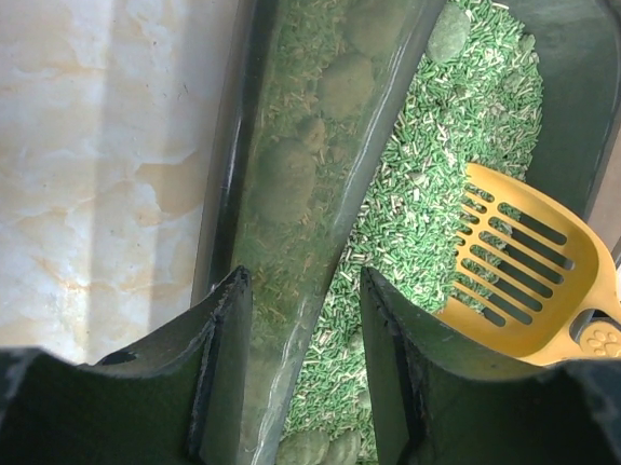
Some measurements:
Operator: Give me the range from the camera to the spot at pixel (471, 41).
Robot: 23.5 cm or so.
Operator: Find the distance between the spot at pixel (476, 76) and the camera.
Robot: I'd say 24.7 cm.
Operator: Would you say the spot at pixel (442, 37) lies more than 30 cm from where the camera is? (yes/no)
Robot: no
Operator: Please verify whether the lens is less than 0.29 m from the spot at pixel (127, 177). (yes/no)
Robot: yes
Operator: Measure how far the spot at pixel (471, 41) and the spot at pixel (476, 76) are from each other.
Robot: 2.1 cm or so.
